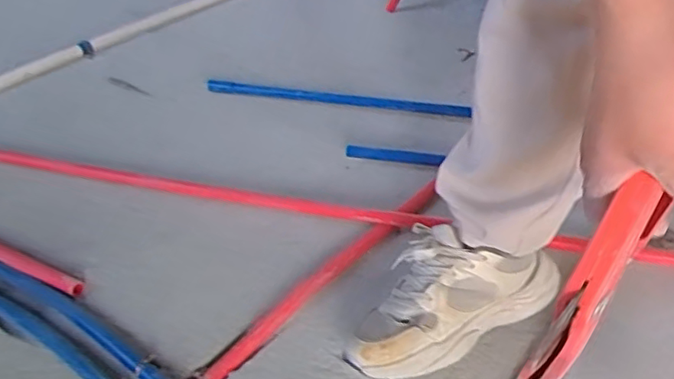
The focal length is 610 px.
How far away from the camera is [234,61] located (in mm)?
1471

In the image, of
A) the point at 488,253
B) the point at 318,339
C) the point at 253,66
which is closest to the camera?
the point at 488,253

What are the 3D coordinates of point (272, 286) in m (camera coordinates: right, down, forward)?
(-0.083, 0.128, 0.806)

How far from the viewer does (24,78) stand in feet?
4.047

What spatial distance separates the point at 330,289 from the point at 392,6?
2.869ft

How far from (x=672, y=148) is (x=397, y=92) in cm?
127.5

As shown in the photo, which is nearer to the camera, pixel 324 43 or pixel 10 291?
pixel 10 291

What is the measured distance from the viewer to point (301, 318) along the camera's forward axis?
742 mm

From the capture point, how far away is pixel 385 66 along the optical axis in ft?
5.152

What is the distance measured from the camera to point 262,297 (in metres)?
0.791

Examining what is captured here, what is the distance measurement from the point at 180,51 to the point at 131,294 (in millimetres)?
703

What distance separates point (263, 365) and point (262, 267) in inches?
6.19

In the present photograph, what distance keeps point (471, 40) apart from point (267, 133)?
0.615 m

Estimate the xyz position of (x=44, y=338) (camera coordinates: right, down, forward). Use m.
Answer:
(-0.341, 0.175, 0.742)

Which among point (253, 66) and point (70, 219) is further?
point (253, 66)

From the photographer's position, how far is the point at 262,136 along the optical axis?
129.0 centimetres

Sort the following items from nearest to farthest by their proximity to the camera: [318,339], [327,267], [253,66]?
1. [318,339]
2. [327,267]
3. [253,66]

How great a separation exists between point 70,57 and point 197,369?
0.837 meters

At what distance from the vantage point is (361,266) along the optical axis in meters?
0.791

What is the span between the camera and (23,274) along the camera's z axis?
838 millimetres

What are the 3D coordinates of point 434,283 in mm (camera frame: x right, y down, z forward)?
(105, 102, 645)

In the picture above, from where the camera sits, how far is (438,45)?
1.552 meters

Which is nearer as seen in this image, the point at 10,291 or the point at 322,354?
the point at 322,354
